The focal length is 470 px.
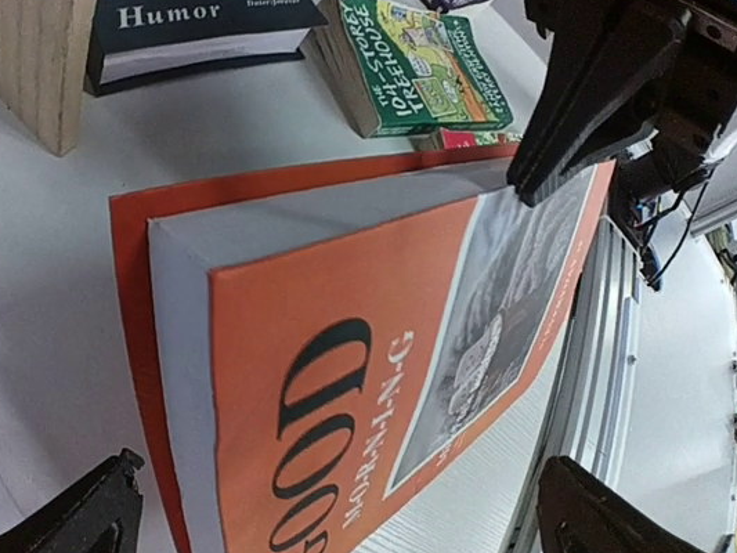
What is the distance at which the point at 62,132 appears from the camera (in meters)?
0.202

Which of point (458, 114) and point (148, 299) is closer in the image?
point (148, 299)

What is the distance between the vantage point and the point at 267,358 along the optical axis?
9.2cm

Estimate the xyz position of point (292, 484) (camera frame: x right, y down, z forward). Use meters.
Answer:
(-0.021, 0.059, 0.124)

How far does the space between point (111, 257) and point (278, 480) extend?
0.543 ft

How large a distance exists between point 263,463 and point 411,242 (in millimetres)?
65

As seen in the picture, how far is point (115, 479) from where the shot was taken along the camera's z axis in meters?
0.083

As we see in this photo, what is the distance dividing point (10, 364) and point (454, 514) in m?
0.279

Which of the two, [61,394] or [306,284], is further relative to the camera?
[61,394]

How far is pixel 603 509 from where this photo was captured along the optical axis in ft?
0.238

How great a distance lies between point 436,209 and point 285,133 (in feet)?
0.742

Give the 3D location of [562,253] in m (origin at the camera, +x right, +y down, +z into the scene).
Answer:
(0.099, -0.011, 0.228)

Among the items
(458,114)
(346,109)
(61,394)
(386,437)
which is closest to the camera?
(386,437)

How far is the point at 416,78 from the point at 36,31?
30.5 centimetres

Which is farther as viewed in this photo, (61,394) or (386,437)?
(61,394)

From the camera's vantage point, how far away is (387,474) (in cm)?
17.8

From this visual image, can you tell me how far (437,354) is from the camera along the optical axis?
15.7 centimetres

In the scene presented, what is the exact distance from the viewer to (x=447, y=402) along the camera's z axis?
191 millimetres

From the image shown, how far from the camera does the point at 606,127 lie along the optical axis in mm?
161

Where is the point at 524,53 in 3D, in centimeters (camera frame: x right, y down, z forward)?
(23.1, -31.9, 60.4)

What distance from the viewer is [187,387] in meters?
0.091

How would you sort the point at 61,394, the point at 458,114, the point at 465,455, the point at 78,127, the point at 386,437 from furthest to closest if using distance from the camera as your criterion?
1. the point at 458,114
2. the point at 465,455
3. the point at 78,127
4. the point at 61,394
5. the point at 386,437

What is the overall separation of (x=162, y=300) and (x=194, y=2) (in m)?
0.262
